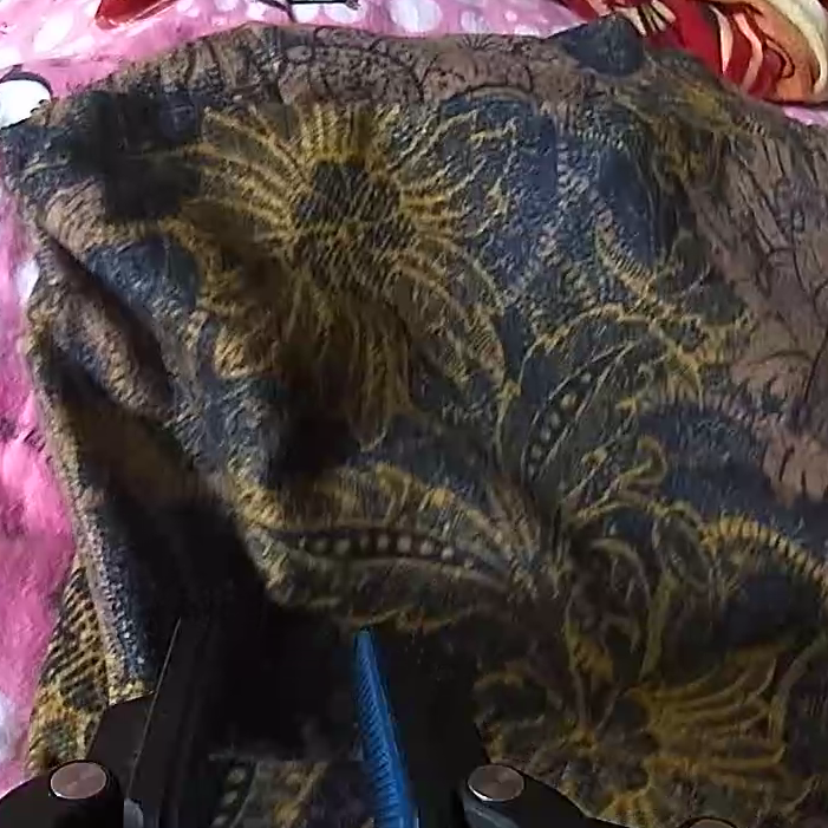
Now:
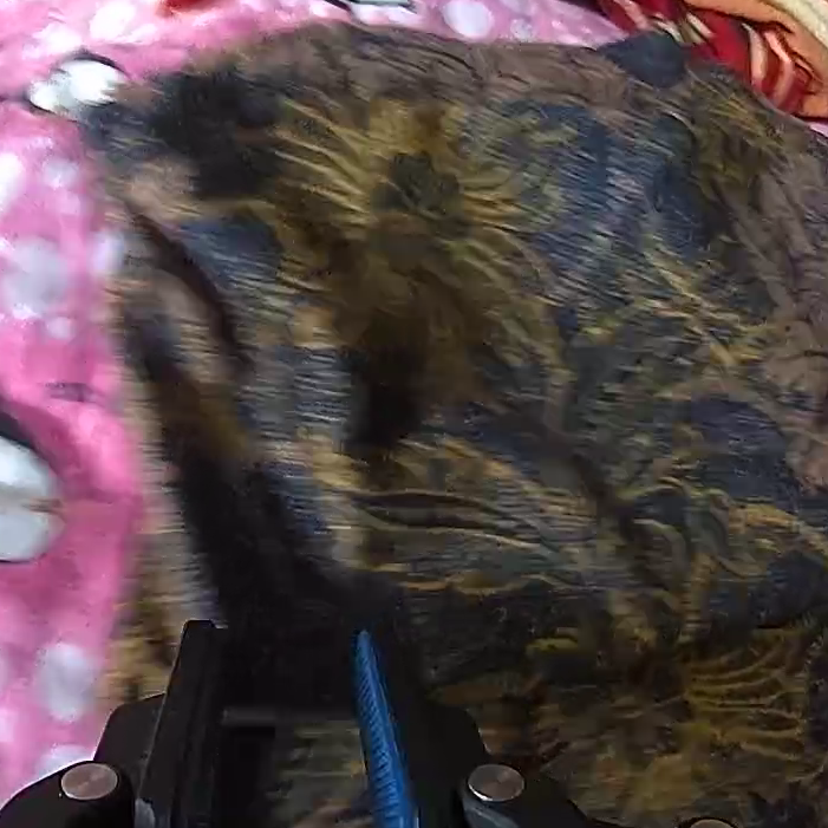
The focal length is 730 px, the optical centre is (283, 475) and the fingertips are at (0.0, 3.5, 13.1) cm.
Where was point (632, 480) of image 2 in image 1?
[590, 499]
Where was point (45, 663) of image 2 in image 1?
out of view
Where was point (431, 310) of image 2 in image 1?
[366, 327]
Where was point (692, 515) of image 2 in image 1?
[657, 533]
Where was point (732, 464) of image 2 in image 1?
[700, 476]
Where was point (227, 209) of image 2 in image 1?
[143, 232]
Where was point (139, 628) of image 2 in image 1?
[65, 670]
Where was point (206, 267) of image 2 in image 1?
[123, 294]
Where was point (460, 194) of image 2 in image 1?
[398, 201]
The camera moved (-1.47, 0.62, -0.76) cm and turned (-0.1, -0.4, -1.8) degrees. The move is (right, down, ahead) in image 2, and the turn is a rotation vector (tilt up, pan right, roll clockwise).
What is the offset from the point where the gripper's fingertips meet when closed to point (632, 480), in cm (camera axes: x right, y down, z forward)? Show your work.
Match in image 1: (590, 499)
Lens distortion: too large to triangulate
Estimated depth ≈ 15.3 cm
Right of the camera ≈ 8.0 cm
Down from the camera ≈ 0.1 cm
Offset = (right, down, depth) - fingertips = (8.0, 0.1, 15.3) - (0.0, 3.5, 13.1) = (8.0, -3.4, 2.2) cm
Between the fingers? no
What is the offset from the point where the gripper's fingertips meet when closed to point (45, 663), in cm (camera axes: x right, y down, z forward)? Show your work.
Match in image 1: out of view, so can't triangulate
Estimated depth ≈ 13.9 cm
Right of the camera ≈ -4.8 cm
Down from the camera ≈ 3.8 cm
Offset = (right, down, depth) - fingertips = (-4.8, 3.8, 13.9) - (0.0, 3.5, 13.1) = (-4.8, 0.3, 0.8) cm
Between the fingers? maybe
